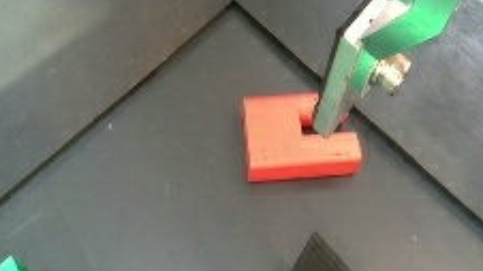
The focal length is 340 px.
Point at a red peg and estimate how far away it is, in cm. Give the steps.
Pixel: (302, 141)
Opposite edges: (244, 140), (352, 132)
Size in the image = √((352 − 244)² + (140 − 132)²) = 108 px
Real size ≈ 9.9 cm
Depth = focal length × real size ÷ size in the image = 340 × 9.9 ÷ 108 = 31.2 cm
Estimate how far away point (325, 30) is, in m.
0.35
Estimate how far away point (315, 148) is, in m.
0.30
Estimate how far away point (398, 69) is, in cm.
11.6
